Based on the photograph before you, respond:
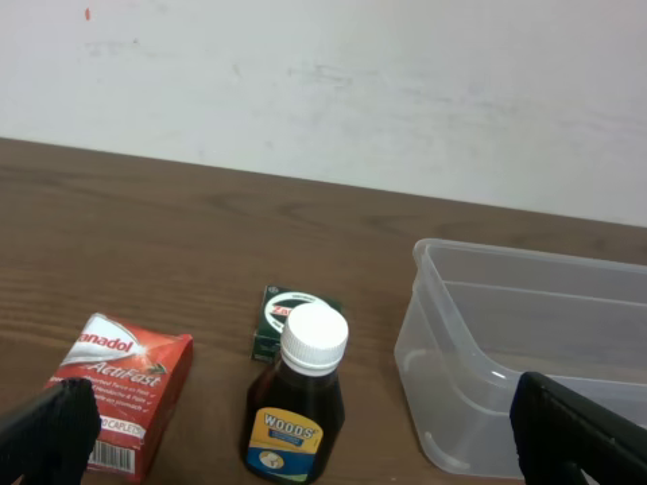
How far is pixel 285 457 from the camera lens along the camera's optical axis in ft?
0.76

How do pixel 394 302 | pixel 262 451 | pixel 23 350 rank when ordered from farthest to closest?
pixel 394 302 > pixel 23 350 > pixel 262 451

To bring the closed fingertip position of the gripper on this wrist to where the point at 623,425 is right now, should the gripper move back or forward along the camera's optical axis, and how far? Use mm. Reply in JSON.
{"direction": "back", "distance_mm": 23}

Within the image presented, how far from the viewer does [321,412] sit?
8.30 inches

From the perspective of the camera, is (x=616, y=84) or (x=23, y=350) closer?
(x=23, y=350)

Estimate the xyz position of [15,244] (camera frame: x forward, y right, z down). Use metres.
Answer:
(0.373, -0.276, 0.002)

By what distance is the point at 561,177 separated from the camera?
0.63 m

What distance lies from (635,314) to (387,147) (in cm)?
33.3

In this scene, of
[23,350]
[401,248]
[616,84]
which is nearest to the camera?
[23,350]

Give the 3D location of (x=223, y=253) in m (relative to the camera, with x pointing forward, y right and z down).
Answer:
(0.427, -0.099, 0.011)

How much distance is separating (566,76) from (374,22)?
0.829 ft

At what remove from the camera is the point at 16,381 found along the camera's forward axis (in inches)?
10.32

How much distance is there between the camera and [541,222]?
2.101 feet

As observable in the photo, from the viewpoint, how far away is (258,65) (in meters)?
0.51

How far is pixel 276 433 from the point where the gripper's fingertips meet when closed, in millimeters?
143

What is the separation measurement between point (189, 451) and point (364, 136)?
17.05 inches

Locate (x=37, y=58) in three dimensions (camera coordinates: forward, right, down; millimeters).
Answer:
(484, -333, -214)

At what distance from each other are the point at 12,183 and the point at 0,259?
14.6cm

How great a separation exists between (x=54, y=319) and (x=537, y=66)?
22.93 inches

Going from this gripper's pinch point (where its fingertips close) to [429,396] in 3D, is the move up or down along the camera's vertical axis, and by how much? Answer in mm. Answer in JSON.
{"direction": "down", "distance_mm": 66}

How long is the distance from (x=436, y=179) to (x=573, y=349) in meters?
0.30

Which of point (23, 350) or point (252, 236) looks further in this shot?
point (252, 236)

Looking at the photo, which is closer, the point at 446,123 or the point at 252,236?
the point at 252,236

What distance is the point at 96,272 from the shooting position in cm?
36.4

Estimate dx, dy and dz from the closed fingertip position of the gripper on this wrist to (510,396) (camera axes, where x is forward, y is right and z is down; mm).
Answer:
(130, 101, 44)

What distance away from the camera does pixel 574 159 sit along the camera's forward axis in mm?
618

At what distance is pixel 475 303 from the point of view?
0.34m
